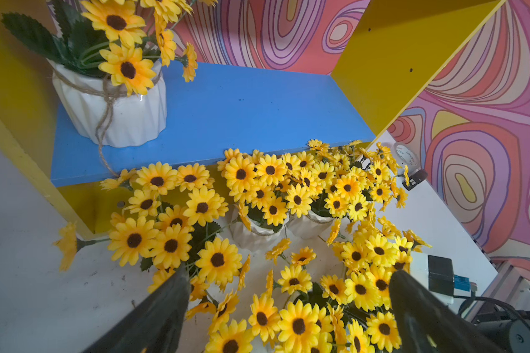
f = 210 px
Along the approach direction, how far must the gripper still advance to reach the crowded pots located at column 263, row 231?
Approx. 16.9 centimeters.
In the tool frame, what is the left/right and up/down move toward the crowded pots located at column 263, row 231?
3.7 centimeters left, 13.4 centimeters down.
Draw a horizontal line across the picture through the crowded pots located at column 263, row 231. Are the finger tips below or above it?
Below.
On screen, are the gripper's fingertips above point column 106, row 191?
No.
